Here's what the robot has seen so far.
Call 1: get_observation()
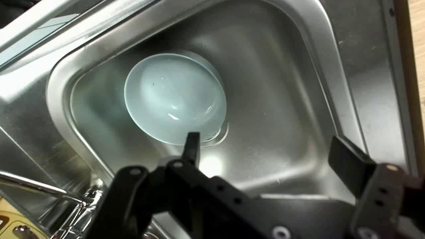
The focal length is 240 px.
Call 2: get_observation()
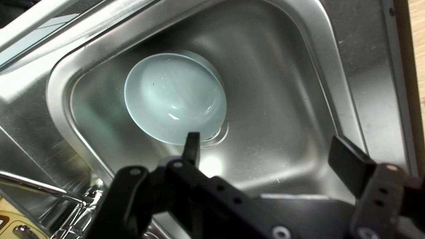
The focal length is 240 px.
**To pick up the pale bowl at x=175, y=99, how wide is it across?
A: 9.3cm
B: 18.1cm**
B

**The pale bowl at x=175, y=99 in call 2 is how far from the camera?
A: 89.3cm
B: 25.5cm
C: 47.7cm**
C

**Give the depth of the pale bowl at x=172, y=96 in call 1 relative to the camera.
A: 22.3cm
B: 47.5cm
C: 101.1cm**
B

